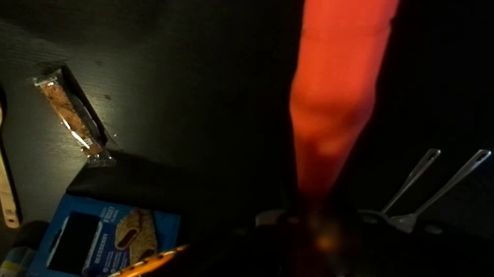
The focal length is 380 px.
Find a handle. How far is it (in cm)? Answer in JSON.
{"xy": [8, 204], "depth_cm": 66.4}
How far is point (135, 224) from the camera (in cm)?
65.5
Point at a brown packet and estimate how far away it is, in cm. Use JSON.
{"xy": [70, 110], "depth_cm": 52.2}
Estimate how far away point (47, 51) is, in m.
0.486
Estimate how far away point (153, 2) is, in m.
0.446
